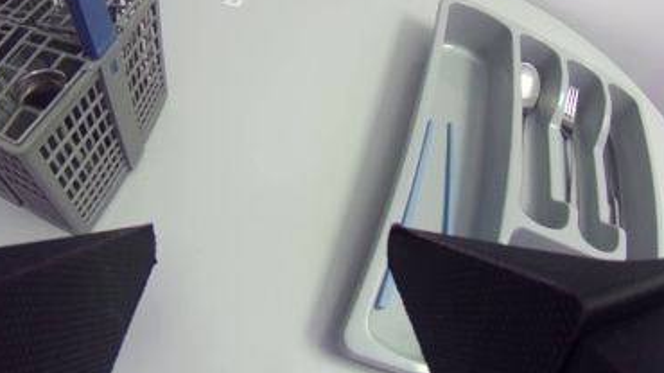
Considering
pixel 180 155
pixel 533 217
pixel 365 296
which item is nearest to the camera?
pixel 365 296

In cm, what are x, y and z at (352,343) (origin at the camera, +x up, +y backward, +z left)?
(-9.1, -22.4, -1.4)

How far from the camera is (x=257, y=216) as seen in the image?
11.19 inches

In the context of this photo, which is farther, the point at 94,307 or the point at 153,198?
the point at 153,198

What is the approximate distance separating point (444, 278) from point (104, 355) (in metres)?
0.072

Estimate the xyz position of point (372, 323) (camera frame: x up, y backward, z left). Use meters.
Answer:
(-0.092, -0.263, -0.029)

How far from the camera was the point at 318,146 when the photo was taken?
32.5 cm

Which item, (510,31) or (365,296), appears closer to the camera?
(365,296)

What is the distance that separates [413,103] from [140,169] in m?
0.247

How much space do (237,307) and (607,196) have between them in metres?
0.377

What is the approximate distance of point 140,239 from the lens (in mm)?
91

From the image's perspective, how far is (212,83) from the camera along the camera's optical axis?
1.093 feet

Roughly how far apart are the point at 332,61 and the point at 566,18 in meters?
0.469

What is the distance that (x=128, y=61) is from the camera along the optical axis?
0.216 meters

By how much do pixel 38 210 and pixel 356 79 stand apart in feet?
0.956

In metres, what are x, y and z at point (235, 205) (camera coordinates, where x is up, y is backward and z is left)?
(-0.014, -0.285, 0.068)

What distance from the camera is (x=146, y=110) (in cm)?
26.6

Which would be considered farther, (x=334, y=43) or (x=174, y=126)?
(x=334, y=43)

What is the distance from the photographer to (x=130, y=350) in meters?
0.218

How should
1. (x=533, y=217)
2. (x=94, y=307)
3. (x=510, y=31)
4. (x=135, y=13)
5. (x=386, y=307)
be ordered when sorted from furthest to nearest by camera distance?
1. (x=510, y=31)
2. (x=533, y=217)
3. (x=386, y=307)
4. (x=135, y=13)
5. (x=94, y=307)

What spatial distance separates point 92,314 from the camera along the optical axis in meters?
0.066

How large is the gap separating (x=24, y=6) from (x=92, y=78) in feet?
0.282

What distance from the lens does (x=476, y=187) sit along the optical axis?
33.2 centimetres
